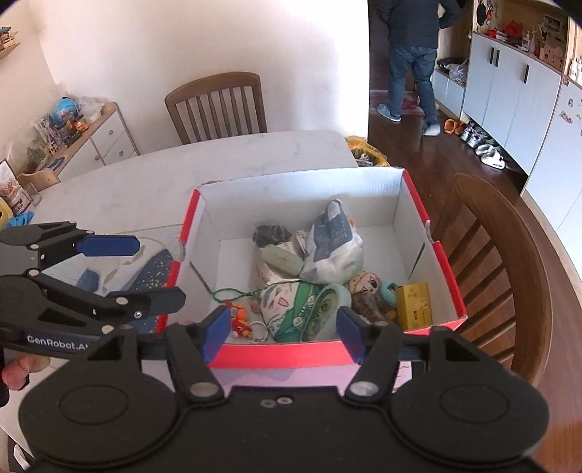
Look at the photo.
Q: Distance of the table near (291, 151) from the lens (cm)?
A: 55
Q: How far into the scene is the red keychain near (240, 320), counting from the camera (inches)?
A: 13
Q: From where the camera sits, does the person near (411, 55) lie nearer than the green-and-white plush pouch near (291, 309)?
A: No
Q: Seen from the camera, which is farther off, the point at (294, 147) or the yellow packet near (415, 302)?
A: point at (294, 147)
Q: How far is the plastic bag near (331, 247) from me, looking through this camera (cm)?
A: 29
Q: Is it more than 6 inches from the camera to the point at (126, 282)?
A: Yes
